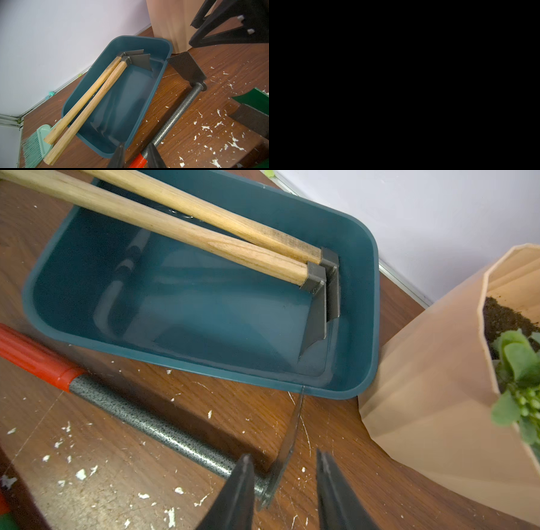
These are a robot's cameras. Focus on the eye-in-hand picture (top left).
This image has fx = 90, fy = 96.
> The gripper must shift which way to line up with the small hoe at [175, 116], left or right? Tell me briefly.
Pretty sure it's right.
> How close are the fingertips to the storage box at [123, 108], distance-wise? Tell me briefly.
Around 8.5 in, I'd say.
> Looking at this photo, what's the depth of the small hoe at [175, 116]? Tell me briefly.
9.2 in from the camera.
